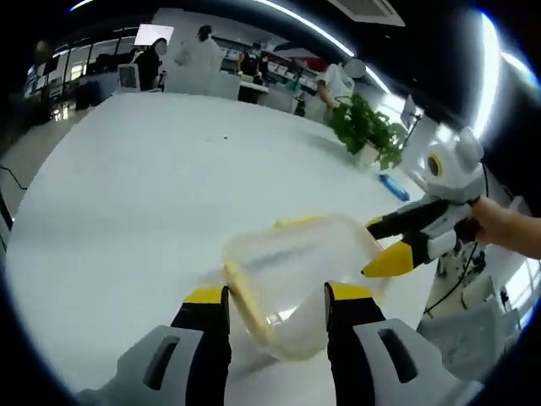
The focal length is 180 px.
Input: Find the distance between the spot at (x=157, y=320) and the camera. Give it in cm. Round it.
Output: 11 cm
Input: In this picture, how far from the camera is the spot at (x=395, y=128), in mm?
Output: 603 mm
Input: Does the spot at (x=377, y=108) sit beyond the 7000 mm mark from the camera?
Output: No
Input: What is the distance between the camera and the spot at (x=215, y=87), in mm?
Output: 841 mm
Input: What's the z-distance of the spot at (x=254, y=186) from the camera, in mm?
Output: 317 mm
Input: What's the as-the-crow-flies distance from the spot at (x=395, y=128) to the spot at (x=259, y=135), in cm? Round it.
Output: 58 cm
